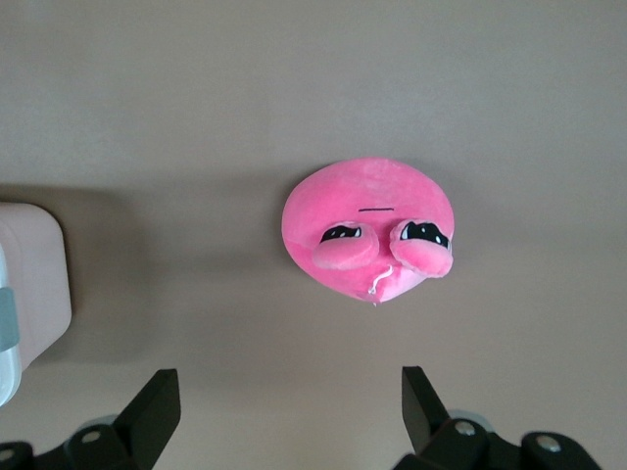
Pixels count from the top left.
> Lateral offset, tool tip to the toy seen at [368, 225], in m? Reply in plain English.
The off-center distance of the toy seen at [368, 225] from the gripper centerline is 0.061 m to the right.
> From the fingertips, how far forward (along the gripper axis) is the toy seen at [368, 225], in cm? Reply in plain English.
Moving straight along its axis, the tool tip reaches the level of the toy seen at [368, 225] after 19.0 cm.
